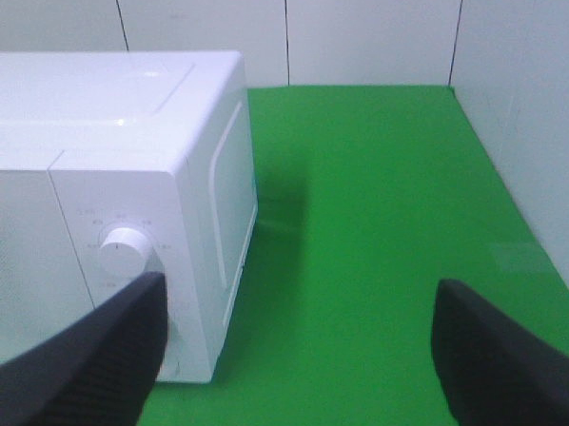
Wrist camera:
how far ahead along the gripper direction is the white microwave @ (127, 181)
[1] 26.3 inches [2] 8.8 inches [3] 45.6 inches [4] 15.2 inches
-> [2]
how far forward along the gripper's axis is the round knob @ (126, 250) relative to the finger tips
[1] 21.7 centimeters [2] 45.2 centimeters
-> [1]
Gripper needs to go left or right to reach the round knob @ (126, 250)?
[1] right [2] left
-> [2]
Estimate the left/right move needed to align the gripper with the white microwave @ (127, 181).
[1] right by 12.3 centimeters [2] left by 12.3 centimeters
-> [2]
